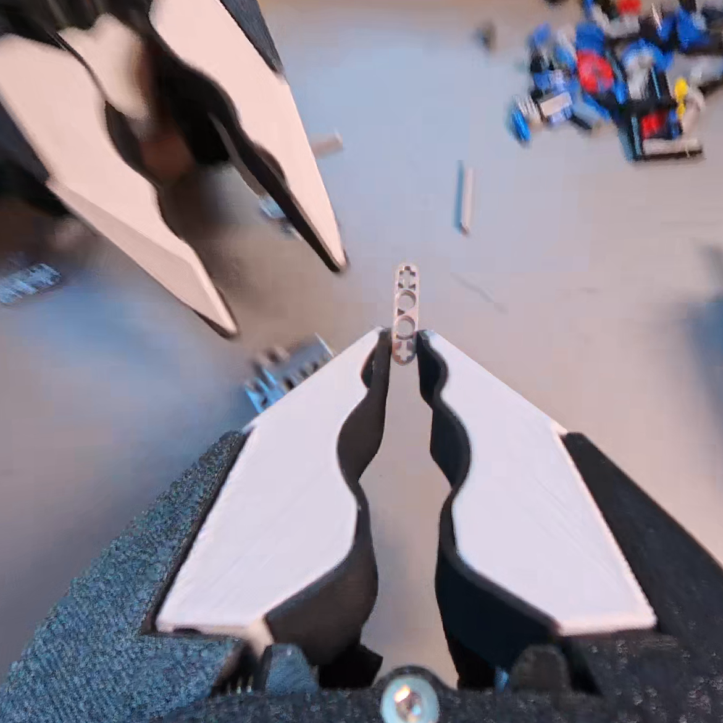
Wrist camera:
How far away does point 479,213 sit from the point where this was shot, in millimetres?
233
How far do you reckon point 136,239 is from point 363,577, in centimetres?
13
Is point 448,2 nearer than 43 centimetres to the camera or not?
Yes
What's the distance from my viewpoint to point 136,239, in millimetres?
162
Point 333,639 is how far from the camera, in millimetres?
71
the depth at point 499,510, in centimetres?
8
